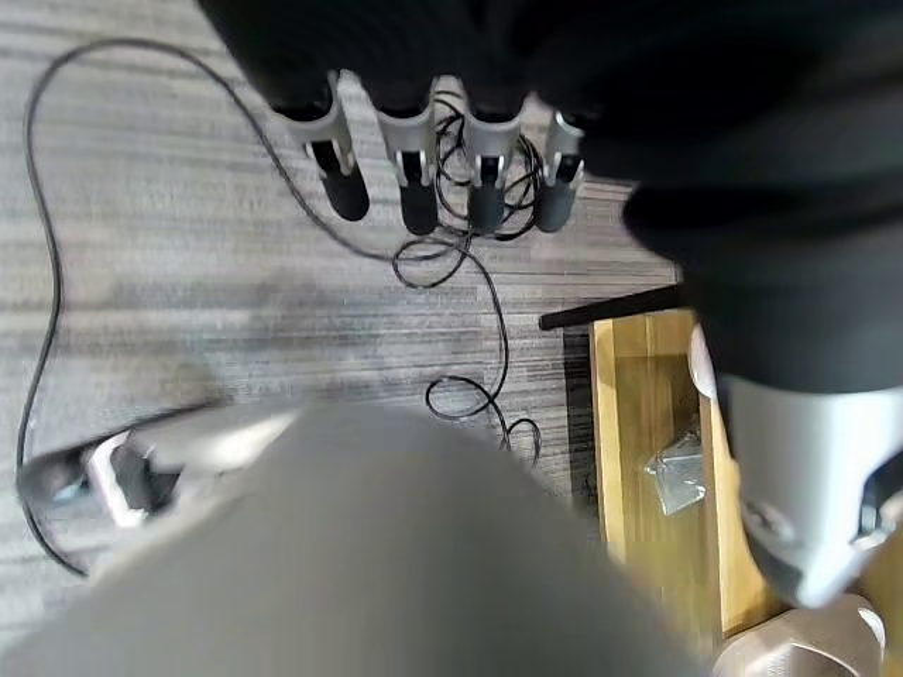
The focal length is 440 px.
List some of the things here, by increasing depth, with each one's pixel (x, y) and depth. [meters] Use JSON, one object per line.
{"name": "clear plastic bag", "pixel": [677, 470], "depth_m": 0.658}
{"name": "wooden tray", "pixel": [644, 364], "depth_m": 0.660}

